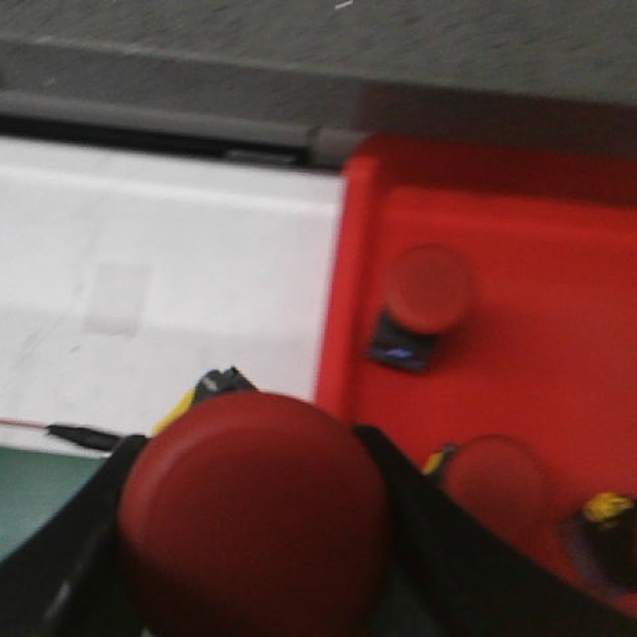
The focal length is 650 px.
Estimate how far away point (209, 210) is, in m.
0.37
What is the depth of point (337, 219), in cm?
36.3
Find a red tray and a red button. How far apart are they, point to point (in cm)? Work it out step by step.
Red tray: pixel (558, 364), depth ≈ 32.7 cm
Red button: pixel (430, 278), depth ≈ 26.8 cm
Gap in the image plane ≈ 8.9 cm
Depth gap = 32.7 - 26.8 = 5.9 cm
Straight-line distance = √(gap in the image plane² + depth gap²) = √(8.9² + 5.9²) = 10.7 cm
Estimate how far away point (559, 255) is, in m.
0.35
